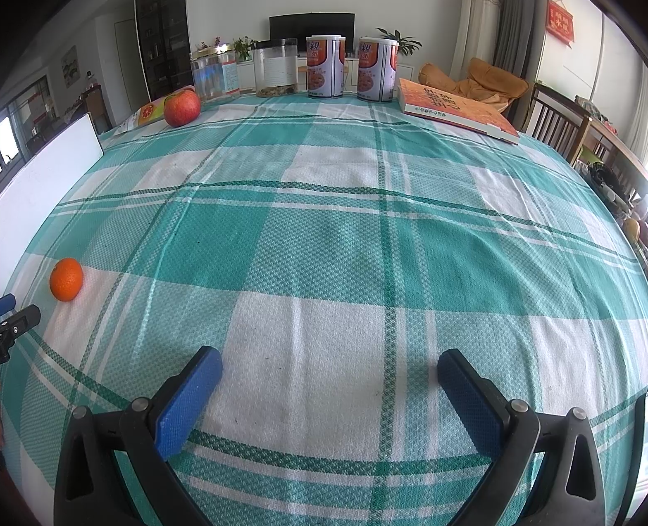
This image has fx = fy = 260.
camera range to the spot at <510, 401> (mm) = 57
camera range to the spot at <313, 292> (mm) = 130
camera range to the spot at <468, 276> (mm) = 136
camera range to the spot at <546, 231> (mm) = 167
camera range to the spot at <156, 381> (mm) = 95
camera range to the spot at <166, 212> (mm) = 176
